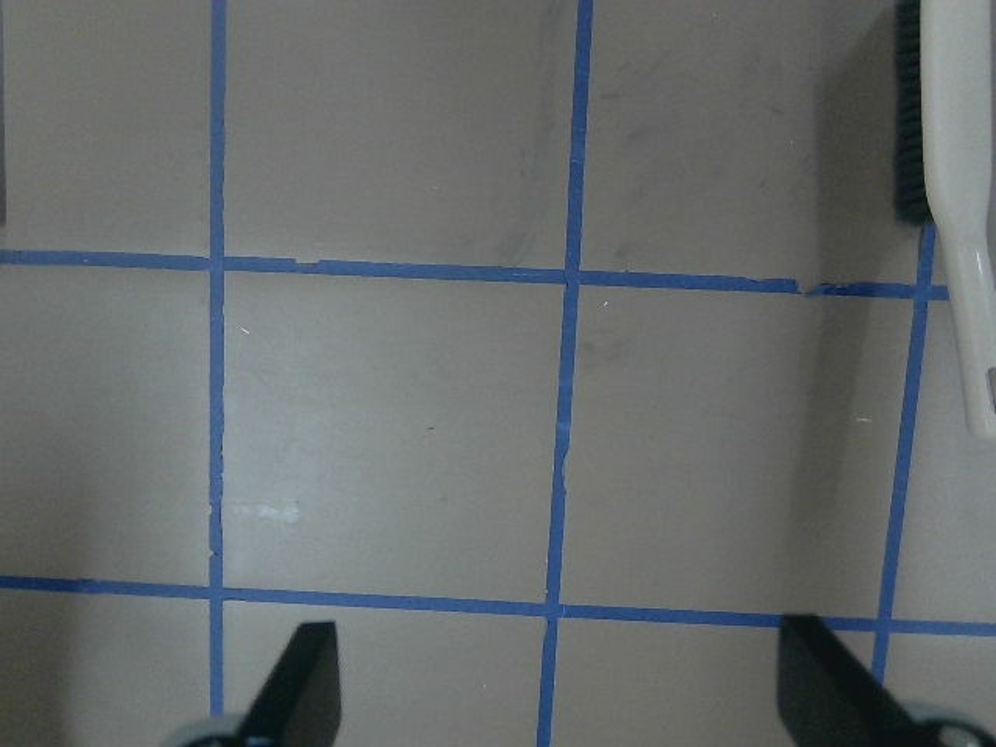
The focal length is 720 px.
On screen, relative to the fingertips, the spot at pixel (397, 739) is lower.
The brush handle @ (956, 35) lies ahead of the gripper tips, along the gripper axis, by 27.8 centimetres.
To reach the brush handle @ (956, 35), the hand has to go right.
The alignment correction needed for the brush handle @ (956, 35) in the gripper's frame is 25.3 centimetres right and 23.1 centimetres up.
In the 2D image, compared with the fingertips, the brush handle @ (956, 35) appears higher.
